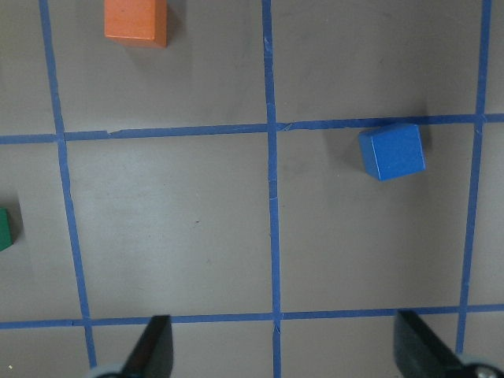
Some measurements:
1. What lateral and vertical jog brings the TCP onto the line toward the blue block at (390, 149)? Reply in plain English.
The horizontal and vertical correction to target the blue block at (390, 149) is 0.127 m to the right and 0.074 m up.
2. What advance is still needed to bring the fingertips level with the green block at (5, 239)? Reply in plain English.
The forward distance from the fingertips along the gripper's axis to the green block at (5, 239) is 0.275 m.
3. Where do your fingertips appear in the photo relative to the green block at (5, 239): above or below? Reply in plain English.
In the photo, the fingertips are below the green block at (5, 239).
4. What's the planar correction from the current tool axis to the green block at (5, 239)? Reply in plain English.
To center the green block at (5, 239) on the tool axis, the gripper moves 0.311 m to the left and 0.034 m down.
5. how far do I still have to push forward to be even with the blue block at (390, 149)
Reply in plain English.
Depth-wise, along the approach, the blue block at (390, 149) lies in front of the fingers by 0.222 m.
